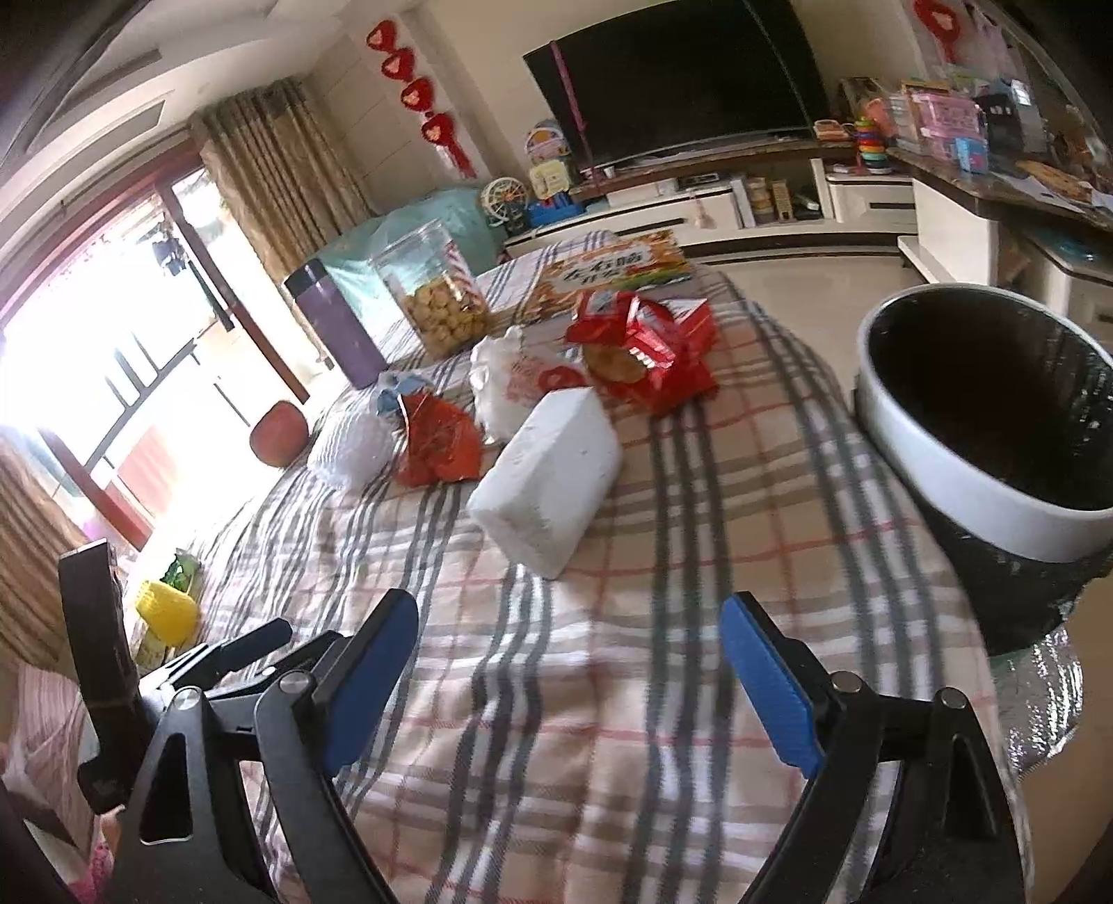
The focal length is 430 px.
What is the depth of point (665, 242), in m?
0.378
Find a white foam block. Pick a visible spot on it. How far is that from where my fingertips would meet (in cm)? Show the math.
Where the fingertips would meet: at (569, 593), depth ≈ 12.9 cm
White foam block: at (535, 503), depth ≈ 16.5 cm
Forward = object depth - fingertip depth = 16.5 - 12.9 = 3.6 cm
Right of the fingertips ≈ -1.3 cm
Down from the fingertips ≈ -2.6 cm
Straight-line distance = sqrt(forward^2 + right^2 + down^2) = sqrt(3.6^2 + (-1.3)^2 + (-2.6)^2) = 4.6 cm
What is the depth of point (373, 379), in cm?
51.6
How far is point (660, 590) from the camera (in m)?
0.158
